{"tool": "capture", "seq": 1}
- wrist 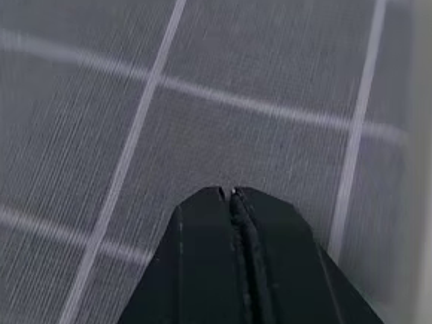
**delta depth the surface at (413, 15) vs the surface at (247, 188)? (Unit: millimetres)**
I'd say 28 mm.

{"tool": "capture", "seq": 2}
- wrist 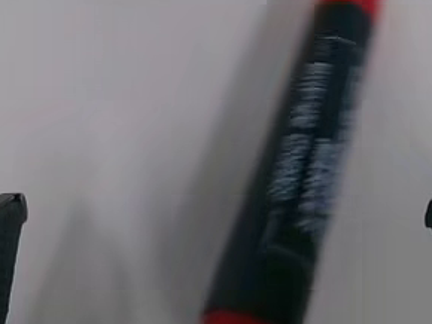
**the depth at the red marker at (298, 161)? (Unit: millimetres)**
Estimated at 136 mm.

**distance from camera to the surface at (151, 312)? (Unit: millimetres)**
Its depth is about 126 mm.

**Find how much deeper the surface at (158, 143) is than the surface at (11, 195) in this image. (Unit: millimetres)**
The surface at (158, 143) is farther by 54 mm.

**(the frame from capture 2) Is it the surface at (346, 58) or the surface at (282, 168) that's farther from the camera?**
It would be the surface at (346, 58).

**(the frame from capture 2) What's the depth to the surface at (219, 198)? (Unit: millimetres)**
Roughly 145 mm from the viewpoint.

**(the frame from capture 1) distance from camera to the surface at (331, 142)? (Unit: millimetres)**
Somewhere near 113 mm.

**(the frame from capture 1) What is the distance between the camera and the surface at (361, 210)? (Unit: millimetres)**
I'd estimate 106 mm.

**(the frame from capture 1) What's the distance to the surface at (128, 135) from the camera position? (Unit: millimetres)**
110 mm or so.

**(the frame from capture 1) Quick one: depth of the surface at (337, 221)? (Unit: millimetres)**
About 103 mm.

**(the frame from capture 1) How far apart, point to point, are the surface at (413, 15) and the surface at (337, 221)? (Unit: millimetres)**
Around 57 mm, point to point.

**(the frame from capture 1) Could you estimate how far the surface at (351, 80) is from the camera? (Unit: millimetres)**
Approximately 121 mm.

